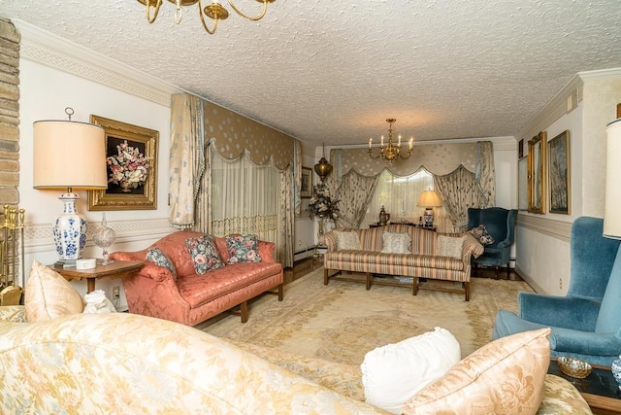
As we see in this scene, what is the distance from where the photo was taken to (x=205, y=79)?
3566 millimetres

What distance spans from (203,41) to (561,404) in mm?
2972

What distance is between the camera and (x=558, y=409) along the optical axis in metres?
0.93

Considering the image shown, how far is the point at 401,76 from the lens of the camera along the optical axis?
3402mm

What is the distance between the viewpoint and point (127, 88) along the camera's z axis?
336 centimetres

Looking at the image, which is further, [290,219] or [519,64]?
[290,219]

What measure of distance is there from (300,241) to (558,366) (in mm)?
5651

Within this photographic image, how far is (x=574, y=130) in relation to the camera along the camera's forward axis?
11.6 feet

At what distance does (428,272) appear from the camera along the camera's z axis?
179 inches

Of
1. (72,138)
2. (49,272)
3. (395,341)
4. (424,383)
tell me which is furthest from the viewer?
(395,341)

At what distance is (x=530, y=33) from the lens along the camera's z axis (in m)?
2.54

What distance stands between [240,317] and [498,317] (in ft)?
8.01

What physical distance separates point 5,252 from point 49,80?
4.44ft

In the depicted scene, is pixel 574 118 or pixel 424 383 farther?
pixel 574 118

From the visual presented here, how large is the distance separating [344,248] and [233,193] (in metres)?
1.87

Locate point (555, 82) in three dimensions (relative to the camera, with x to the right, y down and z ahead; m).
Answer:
(2.51, -1.28, 3.54)

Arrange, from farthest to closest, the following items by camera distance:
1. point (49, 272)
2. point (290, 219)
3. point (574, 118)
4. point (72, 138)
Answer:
1. point (290, 219)
2. point (574, 118)
3. point (72, 138)
4. point (49, 272)

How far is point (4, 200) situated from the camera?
2436mm

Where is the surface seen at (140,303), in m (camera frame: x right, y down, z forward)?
(-1.46, 0.82, 2.96)

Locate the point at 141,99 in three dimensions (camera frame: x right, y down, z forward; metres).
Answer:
(-1.73, -1.10, 3.54)

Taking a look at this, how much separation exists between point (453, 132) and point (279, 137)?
9.96 ft

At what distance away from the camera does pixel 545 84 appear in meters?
3.61

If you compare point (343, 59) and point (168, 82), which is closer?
point (343, 59)
